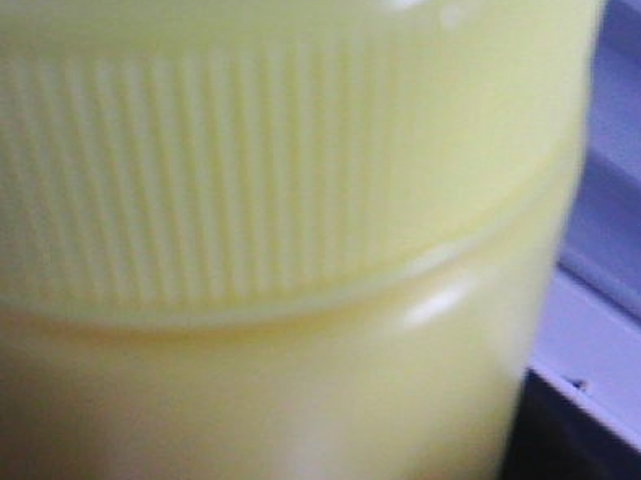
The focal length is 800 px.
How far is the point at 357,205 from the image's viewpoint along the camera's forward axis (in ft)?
0.205

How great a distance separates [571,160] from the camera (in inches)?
2.98

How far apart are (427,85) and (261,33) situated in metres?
0.014

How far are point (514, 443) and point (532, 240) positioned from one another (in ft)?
0.071

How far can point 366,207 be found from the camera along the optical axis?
0.210 ft

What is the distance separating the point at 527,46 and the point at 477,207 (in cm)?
1.3

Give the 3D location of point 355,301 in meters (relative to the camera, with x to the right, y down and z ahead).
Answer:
(0.003, 0.005, 0.062)

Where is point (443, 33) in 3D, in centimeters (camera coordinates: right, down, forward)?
(1.0, -1.6, 6.2)

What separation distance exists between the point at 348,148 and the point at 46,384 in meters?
0.028

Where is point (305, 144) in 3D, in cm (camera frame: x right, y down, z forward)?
(-0.1, -0.7, 5.8)

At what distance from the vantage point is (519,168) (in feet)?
0.216

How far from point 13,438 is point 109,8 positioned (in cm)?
3.6

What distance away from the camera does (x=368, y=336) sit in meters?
0.062

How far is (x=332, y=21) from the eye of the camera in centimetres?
6.2

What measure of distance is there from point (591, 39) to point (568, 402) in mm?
36

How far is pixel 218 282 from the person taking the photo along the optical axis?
0.058m

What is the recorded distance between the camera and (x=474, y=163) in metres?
0.067

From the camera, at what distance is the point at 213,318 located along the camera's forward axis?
5.6 cm
